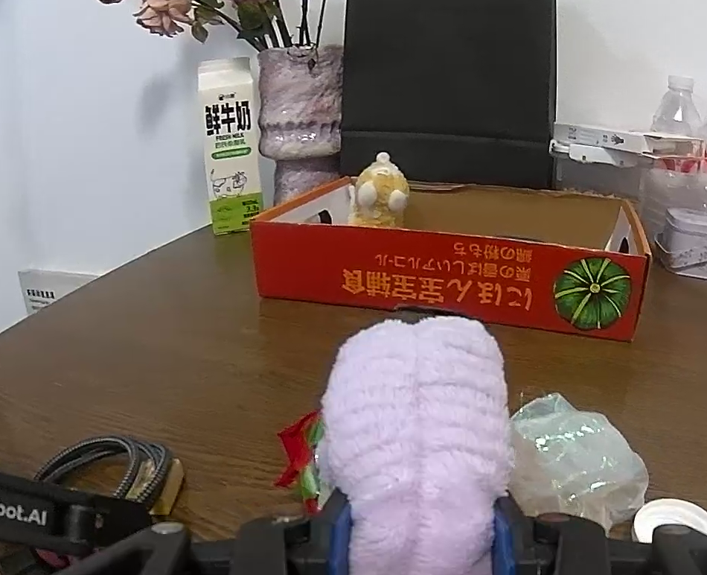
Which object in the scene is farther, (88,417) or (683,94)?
(683,94)

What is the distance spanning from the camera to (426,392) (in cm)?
13.5

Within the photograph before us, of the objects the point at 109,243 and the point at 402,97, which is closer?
the point at 402,97

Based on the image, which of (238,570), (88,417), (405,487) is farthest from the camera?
(88,417)

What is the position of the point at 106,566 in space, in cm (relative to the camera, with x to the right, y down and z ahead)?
(-4.1, 4.2, 7.4)

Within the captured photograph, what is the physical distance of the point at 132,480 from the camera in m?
0.24

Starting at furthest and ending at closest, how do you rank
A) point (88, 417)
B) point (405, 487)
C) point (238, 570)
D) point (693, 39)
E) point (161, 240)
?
point (161, 240)
point (693, 39)
point (88, 417)
point (405, 487)
point (238, 570)

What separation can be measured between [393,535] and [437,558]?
11mm

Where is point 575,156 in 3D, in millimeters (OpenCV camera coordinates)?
(239, -151, 563)

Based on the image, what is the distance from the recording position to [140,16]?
0.59 m

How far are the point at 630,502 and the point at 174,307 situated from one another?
0.42m

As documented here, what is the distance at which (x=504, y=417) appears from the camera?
0.13 meters

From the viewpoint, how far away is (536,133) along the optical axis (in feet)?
1.88

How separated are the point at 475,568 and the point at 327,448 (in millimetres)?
48

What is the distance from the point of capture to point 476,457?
0.12m

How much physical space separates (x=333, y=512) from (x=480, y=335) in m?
0.07

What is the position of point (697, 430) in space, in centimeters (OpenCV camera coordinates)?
(20.5, 8.1, 27.6)

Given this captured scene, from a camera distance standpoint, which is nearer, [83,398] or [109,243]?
[83,398]

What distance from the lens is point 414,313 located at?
0.45 metres

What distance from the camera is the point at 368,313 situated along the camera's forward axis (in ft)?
1.49

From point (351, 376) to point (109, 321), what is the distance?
1.318 ft

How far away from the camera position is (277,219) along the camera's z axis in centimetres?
51.0

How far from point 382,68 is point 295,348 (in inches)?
15.30
